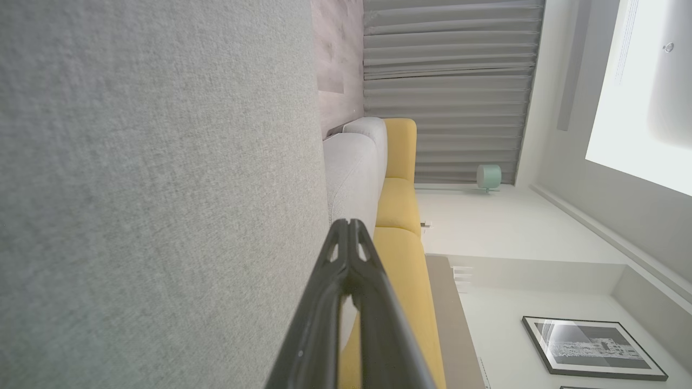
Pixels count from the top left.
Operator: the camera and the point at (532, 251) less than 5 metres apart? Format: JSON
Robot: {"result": true}
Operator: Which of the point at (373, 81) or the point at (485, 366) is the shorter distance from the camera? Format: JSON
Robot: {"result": "point at (485, 366)"}
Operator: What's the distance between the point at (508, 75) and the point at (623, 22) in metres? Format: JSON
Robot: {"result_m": 1.08}
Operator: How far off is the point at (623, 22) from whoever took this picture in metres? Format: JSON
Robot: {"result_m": 2.14}
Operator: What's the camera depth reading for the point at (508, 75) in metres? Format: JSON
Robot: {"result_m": 3.10}
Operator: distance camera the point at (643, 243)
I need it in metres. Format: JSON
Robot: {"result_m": 1.91}
